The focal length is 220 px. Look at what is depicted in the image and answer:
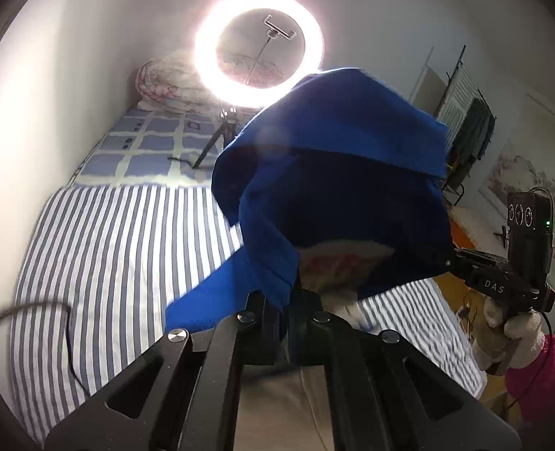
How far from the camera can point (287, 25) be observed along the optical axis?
30.4 cm

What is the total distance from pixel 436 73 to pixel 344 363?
2724mm

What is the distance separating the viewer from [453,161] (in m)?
1.900

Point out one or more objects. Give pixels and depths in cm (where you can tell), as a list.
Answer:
- large blue garment (339, 190)
- checked blue cover (152, 147): 58.5 cm
- lit ring light (258, 49)
- cable (46, 303)
- striped bed (112, 262): 28.4 cm

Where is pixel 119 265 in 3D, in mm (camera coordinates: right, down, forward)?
(-253, 66, 288)

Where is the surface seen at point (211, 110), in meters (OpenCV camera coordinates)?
(-0.312, -0.530, 0.906)

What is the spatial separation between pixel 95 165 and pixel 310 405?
2.344 feet

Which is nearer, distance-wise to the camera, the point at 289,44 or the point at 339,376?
the point at 339,376

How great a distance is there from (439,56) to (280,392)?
279.2 centimetres

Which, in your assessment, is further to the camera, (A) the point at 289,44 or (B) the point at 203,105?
(B) the point at 203,105

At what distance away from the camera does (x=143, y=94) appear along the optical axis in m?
0.719

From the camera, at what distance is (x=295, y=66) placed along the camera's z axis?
38.4 centimetres

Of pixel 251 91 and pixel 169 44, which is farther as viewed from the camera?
pixel 169 44

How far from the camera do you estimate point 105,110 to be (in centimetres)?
53.0

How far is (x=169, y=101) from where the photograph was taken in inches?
31.28

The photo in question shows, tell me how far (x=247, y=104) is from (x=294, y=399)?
0.533m

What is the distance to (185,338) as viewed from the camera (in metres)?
0.067

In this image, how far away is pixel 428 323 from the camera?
39.5 cm
